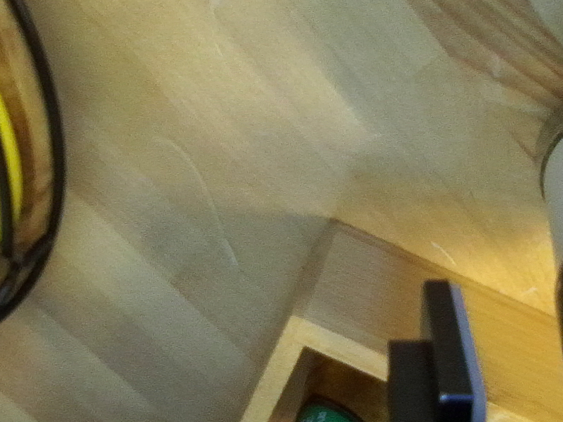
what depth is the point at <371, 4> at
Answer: 23 cm
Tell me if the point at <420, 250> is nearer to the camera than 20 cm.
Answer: nope
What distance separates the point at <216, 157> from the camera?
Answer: 27 cm
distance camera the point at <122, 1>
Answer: 25 cm
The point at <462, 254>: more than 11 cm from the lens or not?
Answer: yep
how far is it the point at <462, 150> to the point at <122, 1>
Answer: 12 cm
